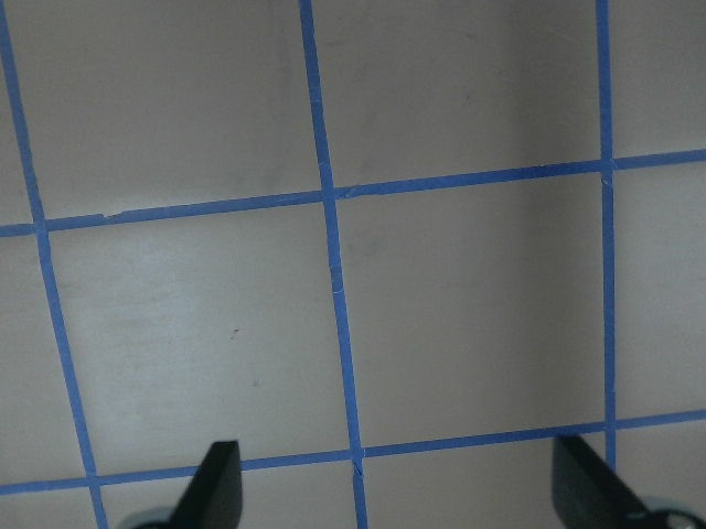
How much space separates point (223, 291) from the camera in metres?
0.448

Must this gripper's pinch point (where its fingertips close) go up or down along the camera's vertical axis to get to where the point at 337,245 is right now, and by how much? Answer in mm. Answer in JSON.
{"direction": "up", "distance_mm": 74}

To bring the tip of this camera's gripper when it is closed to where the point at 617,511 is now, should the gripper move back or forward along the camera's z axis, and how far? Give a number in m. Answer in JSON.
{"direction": "back", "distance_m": 0.050}

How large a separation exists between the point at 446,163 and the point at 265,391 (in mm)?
258

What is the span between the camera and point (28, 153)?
1.391 feet

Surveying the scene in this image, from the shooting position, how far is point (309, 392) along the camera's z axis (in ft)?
1.529

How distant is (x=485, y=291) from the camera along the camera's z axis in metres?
0.454

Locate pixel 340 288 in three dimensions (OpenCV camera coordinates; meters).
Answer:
(-0.013, 0.021, 0.450)

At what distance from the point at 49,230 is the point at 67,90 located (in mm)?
118

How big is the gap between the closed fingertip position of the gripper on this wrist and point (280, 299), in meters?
0.302

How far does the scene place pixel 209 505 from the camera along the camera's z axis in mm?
114

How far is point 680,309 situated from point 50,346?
56.3 centimetres

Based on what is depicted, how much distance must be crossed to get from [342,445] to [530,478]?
181 millimetres

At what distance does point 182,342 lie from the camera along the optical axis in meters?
0.455

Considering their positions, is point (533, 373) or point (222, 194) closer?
point (222, 194)

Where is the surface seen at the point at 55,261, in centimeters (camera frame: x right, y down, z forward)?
(-25.7, -0.2, 44.0)

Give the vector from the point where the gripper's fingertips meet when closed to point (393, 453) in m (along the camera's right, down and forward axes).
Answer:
(0.024, 0.119, 0.318)

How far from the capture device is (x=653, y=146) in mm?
435

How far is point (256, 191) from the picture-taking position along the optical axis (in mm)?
434

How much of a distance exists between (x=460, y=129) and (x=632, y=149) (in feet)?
0.487

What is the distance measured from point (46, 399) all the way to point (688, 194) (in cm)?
59.6

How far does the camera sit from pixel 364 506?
1.598ft

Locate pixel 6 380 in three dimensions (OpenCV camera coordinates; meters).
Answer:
(-0.312, 0.104, 0.456)

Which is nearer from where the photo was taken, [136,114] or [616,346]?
[136,114]

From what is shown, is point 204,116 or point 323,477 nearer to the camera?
point 204,116
